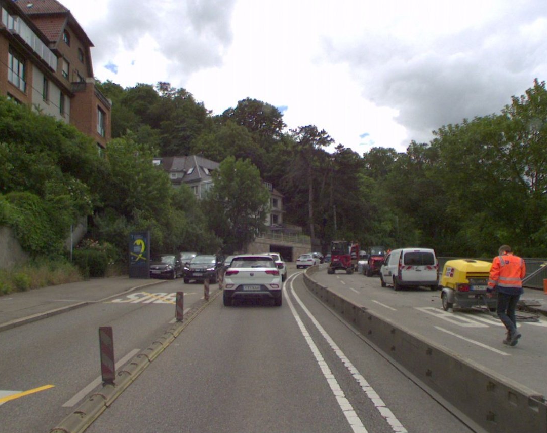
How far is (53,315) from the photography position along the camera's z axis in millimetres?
11559

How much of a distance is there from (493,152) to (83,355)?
848 inches

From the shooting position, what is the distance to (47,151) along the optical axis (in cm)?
2693

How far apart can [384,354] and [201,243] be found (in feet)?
120

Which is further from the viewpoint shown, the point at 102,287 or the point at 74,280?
the point at 74,280

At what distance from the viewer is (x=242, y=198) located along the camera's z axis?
57.1 meters

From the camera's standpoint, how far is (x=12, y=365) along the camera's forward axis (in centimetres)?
643

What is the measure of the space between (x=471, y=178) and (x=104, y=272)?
2043 centimetres

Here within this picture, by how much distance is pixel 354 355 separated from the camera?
289 inches

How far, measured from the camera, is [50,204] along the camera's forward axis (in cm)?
2364

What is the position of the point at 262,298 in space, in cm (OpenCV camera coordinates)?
(-40, 237, 1412)

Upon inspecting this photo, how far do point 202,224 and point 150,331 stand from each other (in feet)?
132

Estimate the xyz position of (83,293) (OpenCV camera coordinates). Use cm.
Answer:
(-693, 276, 1714)

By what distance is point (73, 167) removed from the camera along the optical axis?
2911 cm

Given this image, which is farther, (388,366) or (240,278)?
(240,278)

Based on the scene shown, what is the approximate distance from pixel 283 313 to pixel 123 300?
595 cm

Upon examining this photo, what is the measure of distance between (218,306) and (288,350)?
689 cm

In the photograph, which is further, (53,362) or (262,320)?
(262,320)

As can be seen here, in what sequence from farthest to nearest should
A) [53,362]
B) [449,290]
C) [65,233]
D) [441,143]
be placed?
1. [441,143]
2. [65,233]
3. [449,290]
4. [53,362]

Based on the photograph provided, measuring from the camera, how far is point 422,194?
58912mm

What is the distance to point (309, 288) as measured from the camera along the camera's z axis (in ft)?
70.1

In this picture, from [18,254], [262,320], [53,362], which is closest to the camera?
[53,362]

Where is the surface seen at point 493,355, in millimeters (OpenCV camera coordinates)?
(3269, 2079, 7512)
